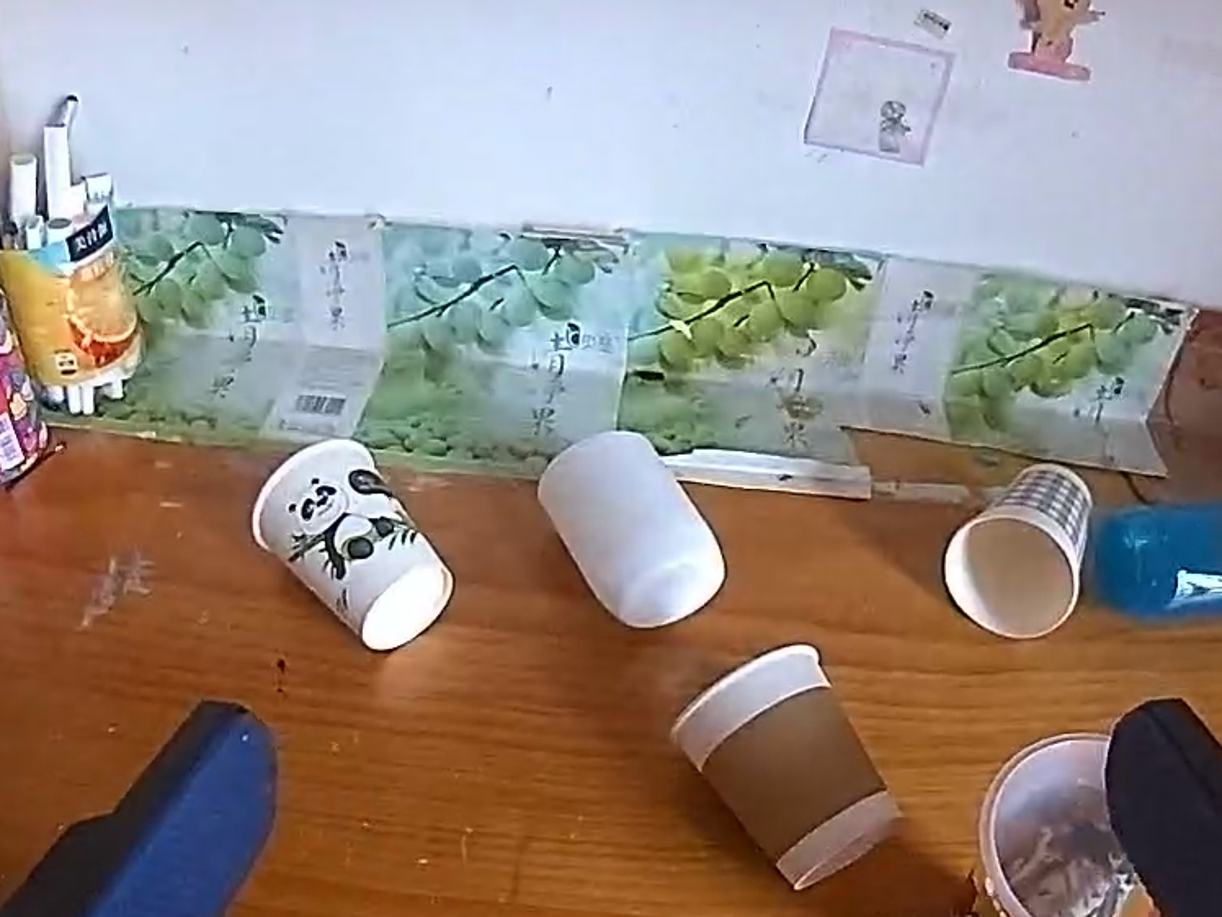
If a sideways scanning beam hits the blue cup at (x=1186, y=563) after the white plastic cup at (x=629, y=527), is it travelling toward the right or left?
Answer:
right
Listing them left to right as the camera sees them, which should I name first, the white plastic cup at (x=629, y=527) or the checked paper cup at (x=1023, y=553)?
Answer:
the white plastic cup
To make space for a caption beside the blue cup at (x=1186, y=563), away from the panda-print cup at (x=350, y=545), should the image be padded on the left or right edge?
Answer:
right
Suppose the brown paper cup at (x=788, y=788) gets carried past the panda-print cup at (x=350, y=545) to its far side. Would it go right or left across the image?
Answer:
left
If the picture were mirrored top-to-bottom, would the panda-print cup at (x=350, y=545) then sit nearer the top edge than the brown paper cup at (x=788, y=788)?
Answer:
no
